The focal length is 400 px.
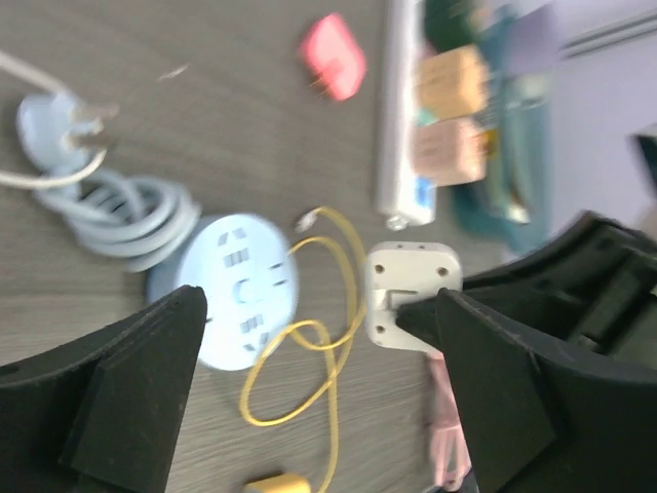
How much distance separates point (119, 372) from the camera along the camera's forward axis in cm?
8.8

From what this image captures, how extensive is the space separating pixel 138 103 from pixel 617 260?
272 millimetres

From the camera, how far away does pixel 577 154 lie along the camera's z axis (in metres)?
0.741

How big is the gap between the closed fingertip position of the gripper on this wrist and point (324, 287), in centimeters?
21.7

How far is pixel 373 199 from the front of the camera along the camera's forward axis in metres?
0.433

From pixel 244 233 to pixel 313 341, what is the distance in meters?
0.134

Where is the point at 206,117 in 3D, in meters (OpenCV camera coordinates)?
(-0.085, -0.091, 0.279)

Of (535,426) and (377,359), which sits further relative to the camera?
(377,359)

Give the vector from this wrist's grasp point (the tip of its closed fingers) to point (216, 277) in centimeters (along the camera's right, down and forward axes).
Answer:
(-6.5, -0.1, 9.2)

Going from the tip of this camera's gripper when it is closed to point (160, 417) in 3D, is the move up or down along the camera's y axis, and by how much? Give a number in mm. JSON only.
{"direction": "down", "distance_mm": 28}

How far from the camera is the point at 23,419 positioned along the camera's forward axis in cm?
6.1

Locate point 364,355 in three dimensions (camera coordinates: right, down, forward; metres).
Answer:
(0.036, 0.108, 0.407)

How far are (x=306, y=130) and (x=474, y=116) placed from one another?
316mm

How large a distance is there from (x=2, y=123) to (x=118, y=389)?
0.176 m

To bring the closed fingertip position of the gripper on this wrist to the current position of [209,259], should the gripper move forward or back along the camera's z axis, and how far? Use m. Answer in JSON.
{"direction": "forward", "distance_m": 0.089}

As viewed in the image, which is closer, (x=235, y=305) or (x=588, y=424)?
(x=588, y=424)

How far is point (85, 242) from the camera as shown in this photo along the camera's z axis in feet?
0.642

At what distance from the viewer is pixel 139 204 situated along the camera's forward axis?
0.691 ft

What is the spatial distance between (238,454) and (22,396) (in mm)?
256

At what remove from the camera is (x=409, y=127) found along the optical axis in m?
0.440

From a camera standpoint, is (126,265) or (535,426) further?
(126,265)

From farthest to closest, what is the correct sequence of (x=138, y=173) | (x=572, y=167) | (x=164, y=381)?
(x=572, y=167) → (x=138, y=173) → (x=164, y=381)

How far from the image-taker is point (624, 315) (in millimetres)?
187

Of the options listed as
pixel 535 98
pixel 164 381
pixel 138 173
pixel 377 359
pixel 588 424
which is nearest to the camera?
pixel 588 424

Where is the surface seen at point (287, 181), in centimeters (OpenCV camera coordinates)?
(-3.5, -5.6, 33.7)

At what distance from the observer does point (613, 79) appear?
0.722 m

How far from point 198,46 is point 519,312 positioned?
0.872 ft
